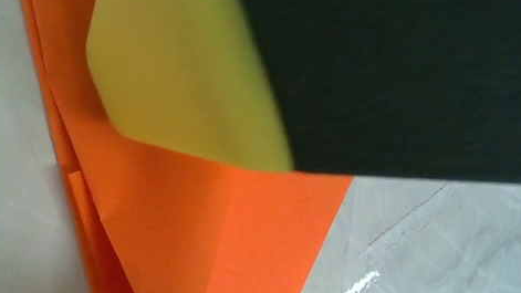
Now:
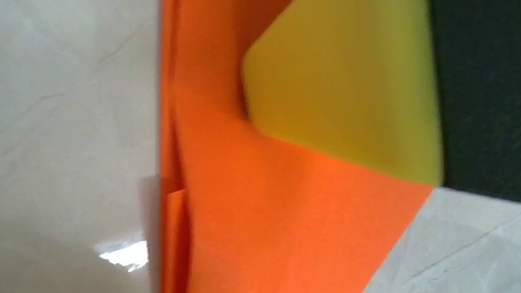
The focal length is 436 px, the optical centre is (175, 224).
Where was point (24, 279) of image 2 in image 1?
out of view
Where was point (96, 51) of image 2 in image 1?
out of view
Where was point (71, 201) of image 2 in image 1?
out of view
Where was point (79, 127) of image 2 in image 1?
out of view
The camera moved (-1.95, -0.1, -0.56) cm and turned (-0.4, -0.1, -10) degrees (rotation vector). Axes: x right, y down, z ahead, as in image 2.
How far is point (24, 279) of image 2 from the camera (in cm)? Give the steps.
Same point in image 1: out of view, so can't triangulate
Depth by eye ≈ 7.2 cm
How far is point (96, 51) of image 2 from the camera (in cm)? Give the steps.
Same point in image 1: out of view, so can't triangulate
Depth by eye ≈ 7.0 cm
